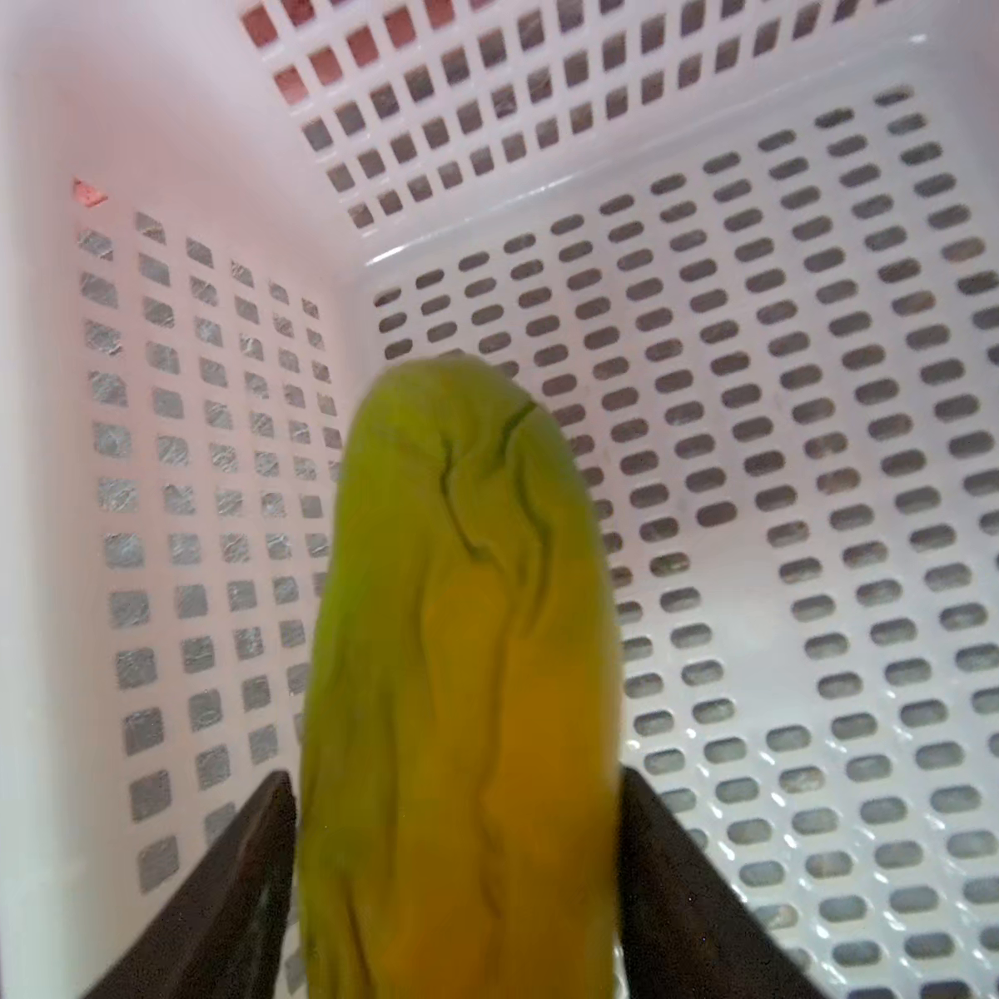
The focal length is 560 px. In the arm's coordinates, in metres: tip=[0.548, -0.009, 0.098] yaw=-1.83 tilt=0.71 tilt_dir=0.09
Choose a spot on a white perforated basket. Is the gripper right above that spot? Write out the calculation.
White perforated basket: at (42, 432)
Going straight down, the gripper lands at: (516, 724)
Gap right in the image ≈ -0.072 m
Gap up in the image ≈ 0.060 m
Image right, in the arm's axes = (cos(yaw), sin(yaw)) = (cos(-1.83), sin(-1.83)) = (-0.256, -0.967)
Image up, in the arm's axes = (-sin(yaw), cos(yaw)) = (0.967, -0.256)
Move = gap right × image right + gap up × image up = -0.072 × (-0.256, -0.967) + 0.060 × (0.967, -0.256) = (0.076, 0.054) m
New position = tip + move = (0.548, -0.009) + (0.076, 0.054) = (0.624, 0.045) m
Distance to move = √(0.076² + 0.054²) = 0.093 m
Lined up (within 0.02 m)? 0.093 ≥ 0.02, so no
